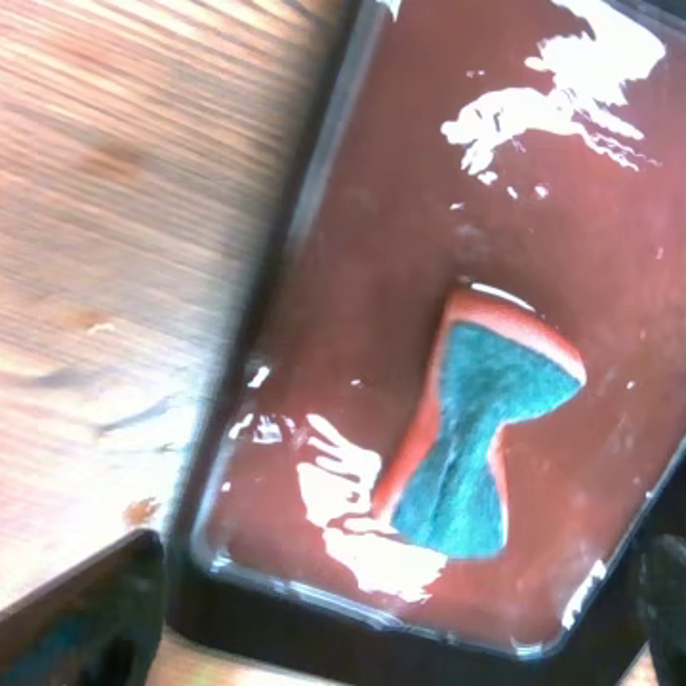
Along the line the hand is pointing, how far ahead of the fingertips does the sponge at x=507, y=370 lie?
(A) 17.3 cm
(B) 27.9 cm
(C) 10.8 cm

C

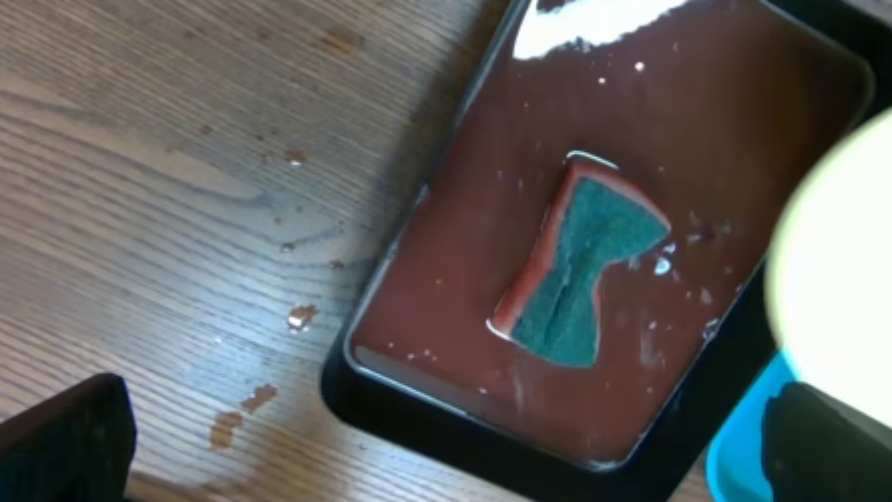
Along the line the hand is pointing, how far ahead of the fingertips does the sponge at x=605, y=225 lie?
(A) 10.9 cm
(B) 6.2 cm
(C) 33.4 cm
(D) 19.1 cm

D

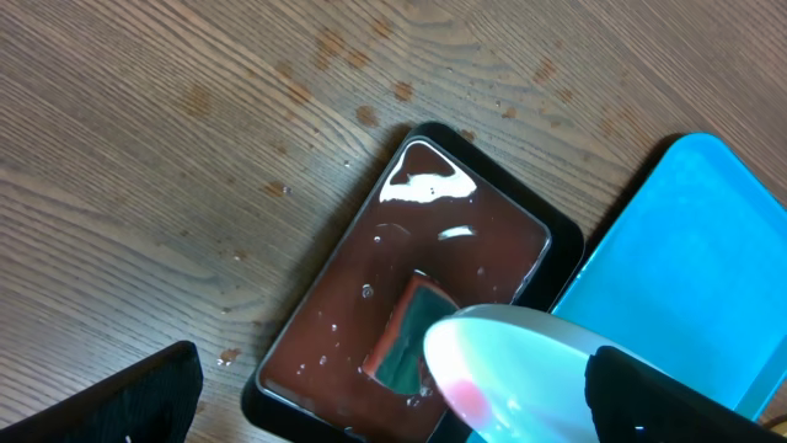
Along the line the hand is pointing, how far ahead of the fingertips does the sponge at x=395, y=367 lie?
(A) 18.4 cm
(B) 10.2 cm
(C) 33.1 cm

A

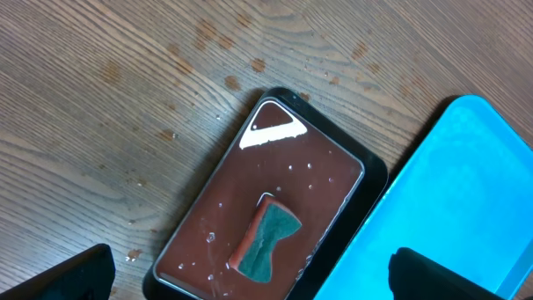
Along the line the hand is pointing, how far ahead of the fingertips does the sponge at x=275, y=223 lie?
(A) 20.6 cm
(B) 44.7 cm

A

